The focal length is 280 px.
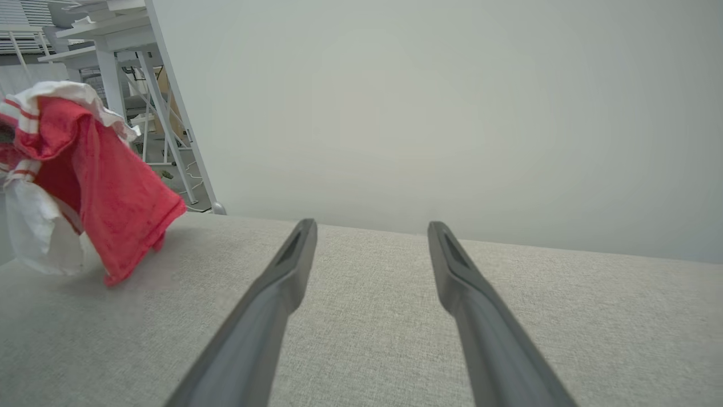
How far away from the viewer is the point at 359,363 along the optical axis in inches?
8.27

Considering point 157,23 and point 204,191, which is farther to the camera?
point 204,191

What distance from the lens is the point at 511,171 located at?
0.481 m

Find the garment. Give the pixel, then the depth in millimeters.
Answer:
(93, 179), 246 millimeters

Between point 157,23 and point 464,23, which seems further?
point 157,23

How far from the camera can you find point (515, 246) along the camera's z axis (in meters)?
0.362

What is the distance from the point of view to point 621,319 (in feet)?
0.755

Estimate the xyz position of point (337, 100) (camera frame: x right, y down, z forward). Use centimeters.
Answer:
(-4.6, -19.7, 53.7)

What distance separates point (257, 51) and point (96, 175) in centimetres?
41.0

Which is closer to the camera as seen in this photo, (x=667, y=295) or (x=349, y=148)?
(x=667, y=295)

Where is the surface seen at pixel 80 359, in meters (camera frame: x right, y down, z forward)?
(-0.239, 0.133, 0.227)

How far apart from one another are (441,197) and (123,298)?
0.494m

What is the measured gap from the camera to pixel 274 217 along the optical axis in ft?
2.435

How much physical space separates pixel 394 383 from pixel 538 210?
16.95 inches

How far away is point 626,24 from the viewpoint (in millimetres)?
350

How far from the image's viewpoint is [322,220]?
2.228 ft

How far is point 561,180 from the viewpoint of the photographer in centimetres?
45.9

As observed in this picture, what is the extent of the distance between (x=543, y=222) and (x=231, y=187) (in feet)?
2.388
